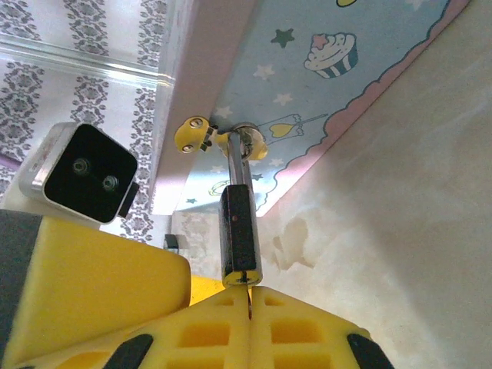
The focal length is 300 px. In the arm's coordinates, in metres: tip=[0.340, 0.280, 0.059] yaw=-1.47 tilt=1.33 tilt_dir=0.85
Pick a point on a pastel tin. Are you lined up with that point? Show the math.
Pastel tin: pixel (330, 92)
Going straight down, the gripper lands at: (373, 299)
Offset right in the image ≈ 0.017 m (measured parallel to the ground, though from here the point appears left of the landing spot)
Offset up in the image ≈ 0.072 m
Image right, in the arm's axes = (cos(yaw), sin(yaw)) = (cos(-1.47), sin(-1.47)) = (0.101, -0.995)
Image up, in the arm's axes = (-sin(yaw), cos(yaw)) = (0.995, 0.101)
Move = offset right × image right + offset up × image up = 0.017 × (0.101, -0.995) + 0.072 × (0.995, 0.101) = (0.073, -0.010) m
New position = tip + move = (0.340, 0.280) + (0.073, -0.010) = (0.413, 0.270) m
Length of the move = √(0.073² + (-0.010)²) = 0.074 m
Lined up (within 0.02 m)? 0.074 ≥ 0.02, so no
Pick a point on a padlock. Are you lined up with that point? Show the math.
Padlock: pixel (240, 234)
Going straight down, the gripper lands at: (373, 299)
Offset right in the image ≈ 0.006 m (measured parallel to the ground, though from here the point appears left of the landing spot)
Offset up in the image ≈ 0.019 m
Image right, in the arm's axes = (cos(yaw), sin(yaw)) = (cos(-1.47), sin(-1.47)) = (0.101, -0.995)
Image up, in the arm's axes = (-sin(yaw), cos(yaw)) = (0.995, 0.101)
Move = offset right × image right + offset up × image up = 0.006 × (0.101, -0.995) + 0.019 × (0.995, 0.101) = (0.020, -0.004) m
New position = tip + move = (0.340, 0.280) + (0.020, -0.004) = (0.360, 0.276) m
Length of the move = √(0.020² + (-0.004)²) = 0.02040 m
Lined up (within 0.02 m)? 0.02040 ≥ 0.02, so no
